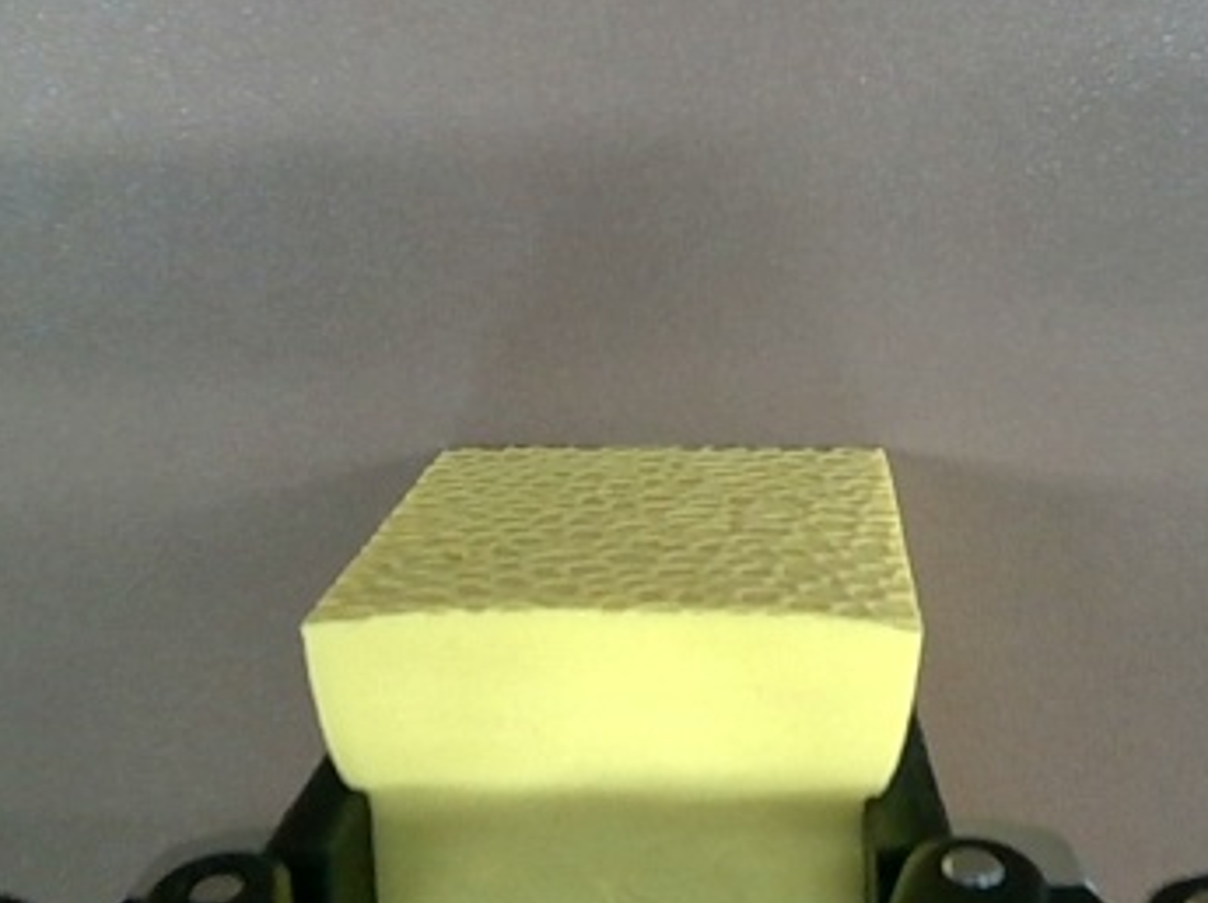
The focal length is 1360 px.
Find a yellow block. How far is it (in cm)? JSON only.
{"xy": [618, 673], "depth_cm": 12.4}
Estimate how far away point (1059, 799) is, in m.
0.19
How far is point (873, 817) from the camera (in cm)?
12.6
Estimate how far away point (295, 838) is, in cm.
12.4
